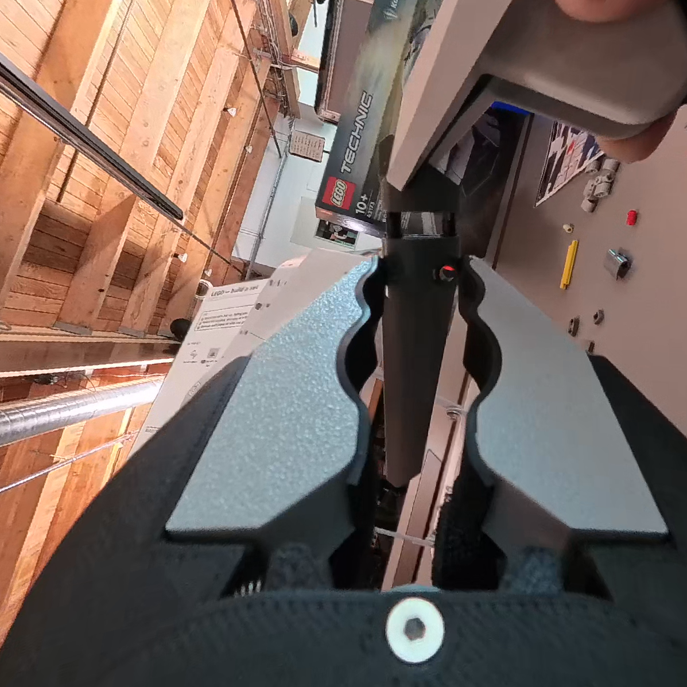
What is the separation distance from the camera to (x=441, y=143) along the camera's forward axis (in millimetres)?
135

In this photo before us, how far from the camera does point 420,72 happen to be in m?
0.112

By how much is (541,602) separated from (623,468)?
0.028 meters

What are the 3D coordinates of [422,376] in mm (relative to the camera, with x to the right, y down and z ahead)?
(27, 10, 149)

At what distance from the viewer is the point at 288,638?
0.173ft

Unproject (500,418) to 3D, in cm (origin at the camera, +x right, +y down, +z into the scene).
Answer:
(2.8, 1.3, 7.7)

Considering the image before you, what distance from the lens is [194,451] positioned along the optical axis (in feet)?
0.262

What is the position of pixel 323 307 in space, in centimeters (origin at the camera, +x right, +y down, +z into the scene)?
(-0.3, -0.9, 11.0)

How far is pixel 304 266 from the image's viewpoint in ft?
1.905

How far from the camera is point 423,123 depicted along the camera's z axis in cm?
11.5

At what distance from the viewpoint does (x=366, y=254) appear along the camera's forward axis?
52.8 centimetres

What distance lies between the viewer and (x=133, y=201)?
15.497 feet

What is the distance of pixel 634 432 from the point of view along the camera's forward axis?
0.232 ft
